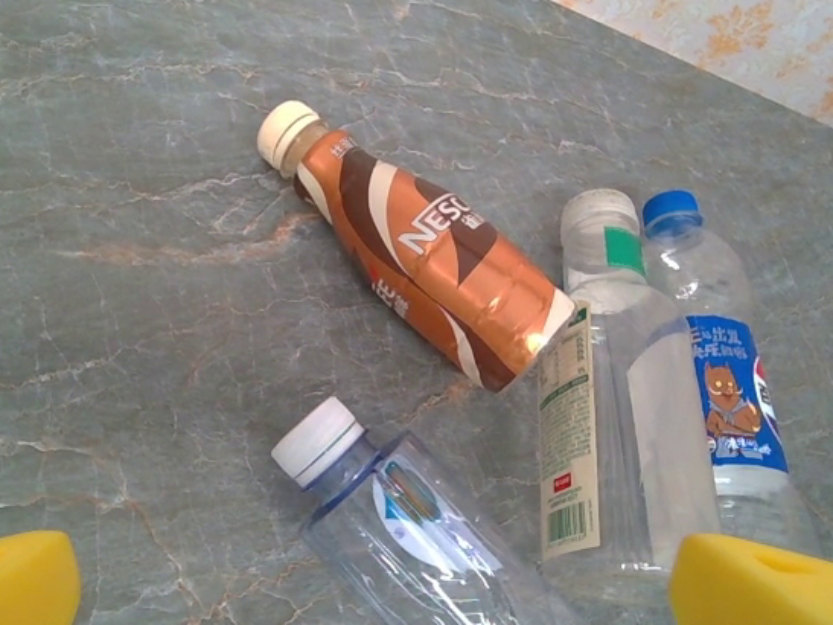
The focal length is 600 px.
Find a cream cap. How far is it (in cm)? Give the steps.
Location: (288, 133)
Edges: (262, 155), (304, 103)
Size in the image = √((304 − 262)² + (155 − 103)²) = 67 px
True size ≈ 3.1 cm
Depth = focal length × true size / size in the image = 600 × 3.1 / 67 = 27.8 cm
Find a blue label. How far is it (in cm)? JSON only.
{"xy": [716, 384], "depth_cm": 28.3}
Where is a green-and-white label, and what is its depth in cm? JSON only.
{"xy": [570, 430], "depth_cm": 25.4}
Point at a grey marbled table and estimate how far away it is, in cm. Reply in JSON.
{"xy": [69, 201], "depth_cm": 25.1}
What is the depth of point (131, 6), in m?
0.305
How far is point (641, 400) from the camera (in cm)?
24.8
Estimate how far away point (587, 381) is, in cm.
25.6
